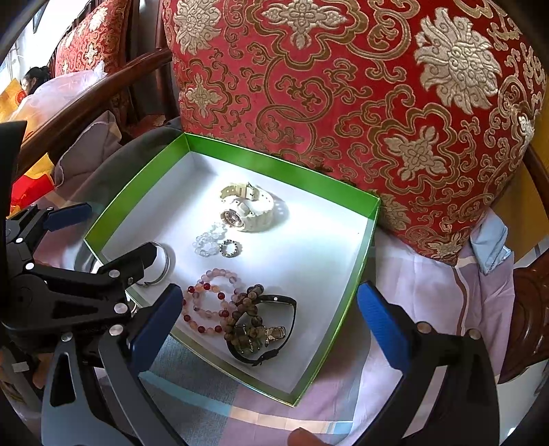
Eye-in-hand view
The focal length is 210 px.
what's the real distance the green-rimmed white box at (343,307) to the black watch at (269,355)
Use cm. Roughly 8.4 centimeters in a straight line.
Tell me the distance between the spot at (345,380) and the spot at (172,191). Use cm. Best guess: 33.1 centimeters.
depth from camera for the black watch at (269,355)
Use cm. The depth is 16.9 centimeters.
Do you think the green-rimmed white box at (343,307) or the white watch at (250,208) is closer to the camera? I'd say the green-rimmed white box.
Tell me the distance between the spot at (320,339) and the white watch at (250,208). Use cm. About 16.5 centimeters, straight-line.
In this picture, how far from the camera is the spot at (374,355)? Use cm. I'd estimate 16.7 centimeters.
